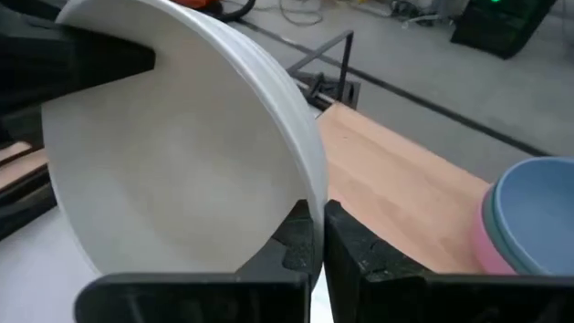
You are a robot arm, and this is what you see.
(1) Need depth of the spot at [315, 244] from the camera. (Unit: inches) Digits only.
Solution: 3.5
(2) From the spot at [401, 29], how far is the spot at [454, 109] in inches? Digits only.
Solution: 38.3
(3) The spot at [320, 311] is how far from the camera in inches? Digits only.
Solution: 14.6
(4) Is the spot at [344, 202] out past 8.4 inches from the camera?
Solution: yes
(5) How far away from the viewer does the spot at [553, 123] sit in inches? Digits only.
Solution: 69.5
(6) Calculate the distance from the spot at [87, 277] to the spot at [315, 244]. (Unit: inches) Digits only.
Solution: 16.9
